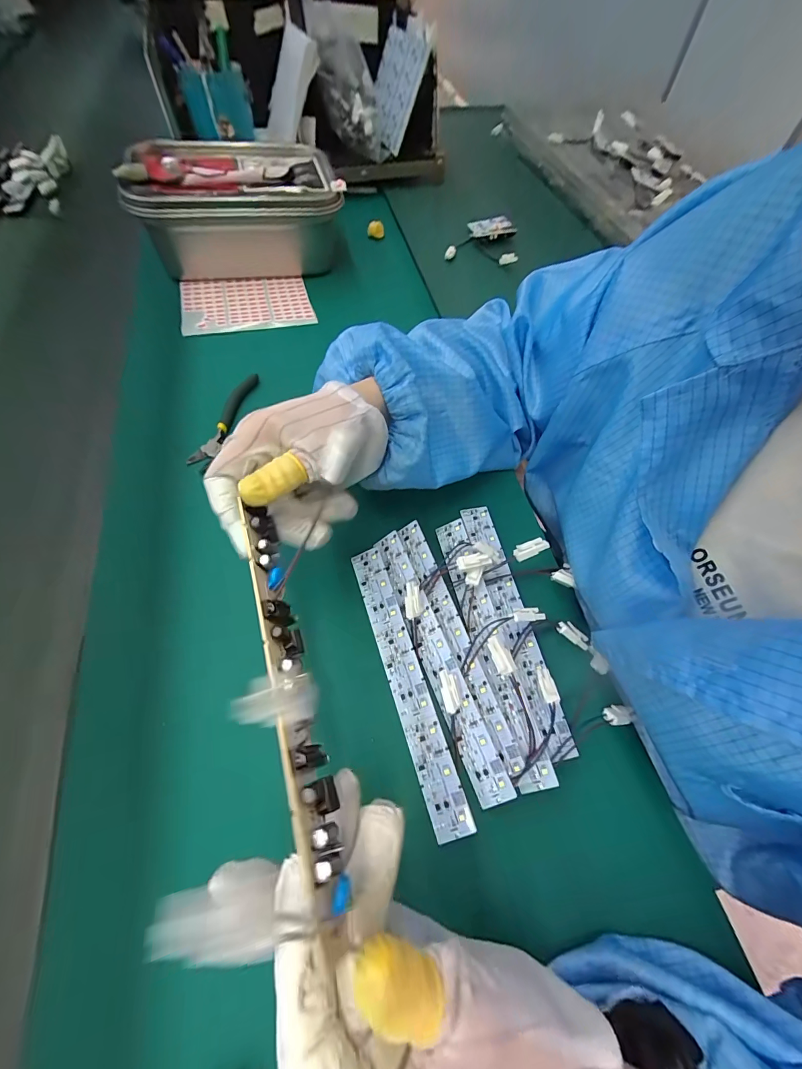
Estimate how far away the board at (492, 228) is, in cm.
56.2
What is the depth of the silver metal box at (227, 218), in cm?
49.1
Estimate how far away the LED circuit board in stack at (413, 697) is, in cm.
26.9
